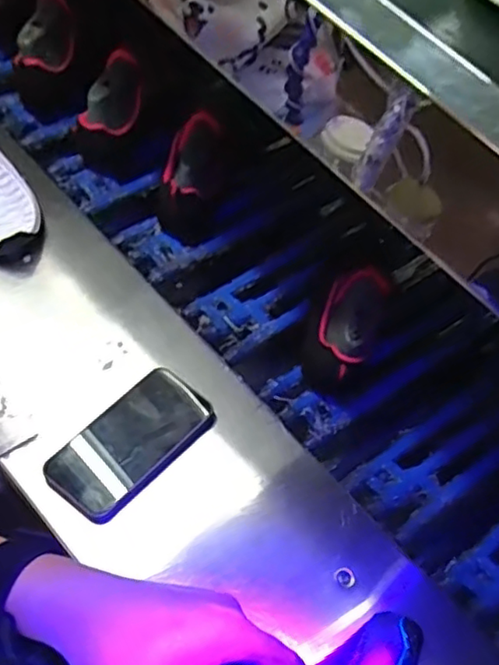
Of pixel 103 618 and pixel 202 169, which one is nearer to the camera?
pixel 103 618

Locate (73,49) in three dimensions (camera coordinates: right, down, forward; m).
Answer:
(-0.225, -0.343, 0.953)

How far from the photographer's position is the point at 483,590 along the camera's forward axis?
57.3cm

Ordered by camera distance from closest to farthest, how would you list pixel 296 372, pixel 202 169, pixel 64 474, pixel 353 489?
pixel 64 474
pixel 353 489
pixel 296 372
pixel 202 169

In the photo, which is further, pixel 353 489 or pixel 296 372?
pixel 296 372

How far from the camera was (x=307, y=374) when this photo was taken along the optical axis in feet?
2.393

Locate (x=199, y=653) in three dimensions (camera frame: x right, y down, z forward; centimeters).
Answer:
(-2.6, 16.5, 28.9)

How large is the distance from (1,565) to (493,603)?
475mm

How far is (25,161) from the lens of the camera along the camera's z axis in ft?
3.002

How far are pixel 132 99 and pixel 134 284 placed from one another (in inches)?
10.77

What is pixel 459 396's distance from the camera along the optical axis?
0.743 m

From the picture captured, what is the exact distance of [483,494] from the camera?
65.3cm

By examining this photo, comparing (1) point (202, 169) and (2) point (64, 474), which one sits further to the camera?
(1) point (202, 169)

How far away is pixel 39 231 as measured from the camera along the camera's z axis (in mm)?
774

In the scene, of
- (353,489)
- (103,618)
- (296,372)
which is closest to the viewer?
(103,618)

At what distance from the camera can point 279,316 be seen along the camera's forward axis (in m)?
0.790

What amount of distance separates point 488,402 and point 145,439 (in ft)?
1.353

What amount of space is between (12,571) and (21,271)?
504mm

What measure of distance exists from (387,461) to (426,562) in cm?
12.2

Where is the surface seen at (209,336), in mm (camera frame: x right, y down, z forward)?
(-46, 17, 763)

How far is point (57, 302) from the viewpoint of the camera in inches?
28.70

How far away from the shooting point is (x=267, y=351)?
2.463 feet

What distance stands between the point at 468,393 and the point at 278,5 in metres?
0.674
